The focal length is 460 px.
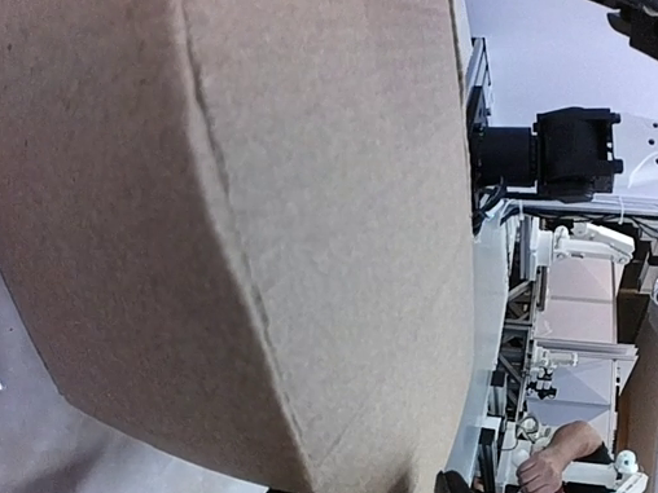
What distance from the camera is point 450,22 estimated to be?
11.2 centimetres

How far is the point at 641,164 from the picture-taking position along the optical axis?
13.24 inches

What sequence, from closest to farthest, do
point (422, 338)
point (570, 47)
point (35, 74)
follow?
1. point (35, 74)
2. point (422, 338)
3. point (570, 47)

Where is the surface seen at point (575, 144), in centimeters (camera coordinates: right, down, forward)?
(22.0, -9.5, 36.4)

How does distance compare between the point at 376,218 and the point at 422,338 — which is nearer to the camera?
the point at 376,218

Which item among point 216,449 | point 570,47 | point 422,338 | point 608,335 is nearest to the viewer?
point 216,449

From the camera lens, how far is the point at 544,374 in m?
3.21

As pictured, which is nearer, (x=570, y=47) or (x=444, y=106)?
(x=444, y=106)

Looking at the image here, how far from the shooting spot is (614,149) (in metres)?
0.35

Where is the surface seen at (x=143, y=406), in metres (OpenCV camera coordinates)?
(-0.031, 0.026, 0.068)

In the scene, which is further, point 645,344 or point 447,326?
point 645,344

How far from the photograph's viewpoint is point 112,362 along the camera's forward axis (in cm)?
6.5

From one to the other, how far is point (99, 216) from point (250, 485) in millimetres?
133

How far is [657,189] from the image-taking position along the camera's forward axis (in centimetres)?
56.1

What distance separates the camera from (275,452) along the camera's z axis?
5.8cm

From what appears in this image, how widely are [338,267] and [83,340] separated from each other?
0.04m

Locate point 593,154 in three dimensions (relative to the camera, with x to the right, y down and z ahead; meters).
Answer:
(0.234, -0.084, 0.355)

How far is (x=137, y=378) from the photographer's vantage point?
0.06 meters

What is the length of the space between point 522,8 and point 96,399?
0.61m

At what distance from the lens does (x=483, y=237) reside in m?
0.56

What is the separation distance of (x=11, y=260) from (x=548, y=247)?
53.78 inches

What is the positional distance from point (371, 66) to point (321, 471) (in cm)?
6.4

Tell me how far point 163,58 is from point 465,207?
0.392 ft
